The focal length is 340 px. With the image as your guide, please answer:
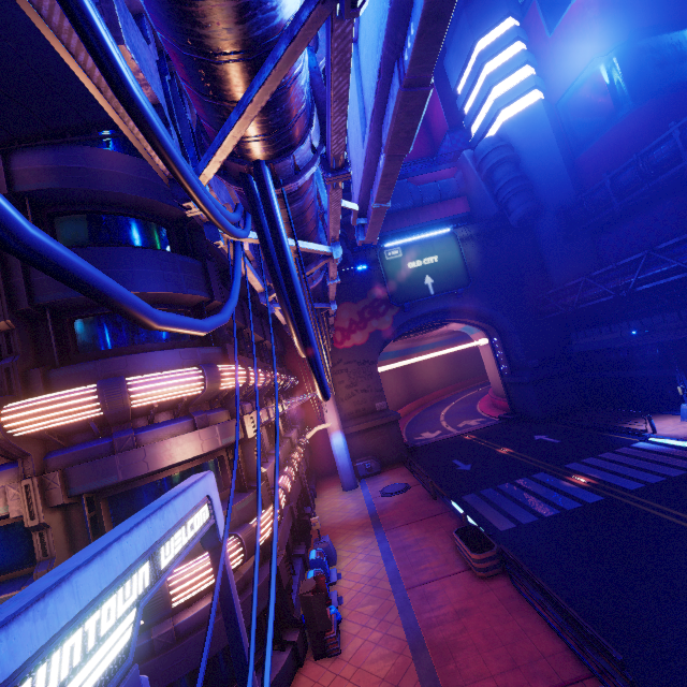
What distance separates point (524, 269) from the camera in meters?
32.0

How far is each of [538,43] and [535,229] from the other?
16.0 m

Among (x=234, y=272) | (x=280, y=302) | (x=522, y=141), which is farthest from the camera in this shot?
(x=522, y=141)

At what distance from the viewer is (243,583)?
31.9 ft

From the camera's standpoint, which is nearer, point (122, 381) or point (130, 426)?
point (122, 381)

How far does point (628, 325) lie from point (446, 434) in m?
18.1

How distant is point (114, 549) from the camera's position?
268 cm

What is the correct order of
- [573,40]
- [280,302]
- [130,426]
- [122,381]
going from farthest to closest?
[573,40], [130,426], [122,381], [280,302]

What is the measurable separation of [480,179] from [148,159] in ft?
113

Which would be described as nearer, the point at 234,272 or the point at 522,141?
the point at 234,272

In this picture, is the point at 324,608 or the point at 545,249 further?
the point at 545,249

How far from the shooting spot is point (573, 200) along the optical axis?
2988 centimetres

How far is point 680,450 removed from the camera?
1802cm

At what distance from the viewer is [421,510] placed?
1880 cm

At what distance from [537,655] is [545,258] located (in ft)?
102

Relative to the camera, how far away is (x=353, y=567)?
15000mm

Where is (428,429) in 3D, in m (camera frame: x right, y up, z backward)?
(9.85, -9.98, -39.66)

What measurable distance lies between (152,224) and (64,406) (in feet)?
20.4

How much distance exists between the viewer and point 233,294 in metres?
4.33

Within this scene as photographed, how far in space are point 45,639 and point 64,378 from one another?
8136mm

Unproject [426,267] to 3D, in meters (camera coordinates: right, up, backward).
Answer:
(7.50, 6.82, -30.95)

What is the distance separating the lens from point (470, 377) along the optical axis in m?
71.5

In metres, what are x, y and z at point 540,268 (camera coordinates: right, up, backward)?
(18.39, 6.96, -32.06)
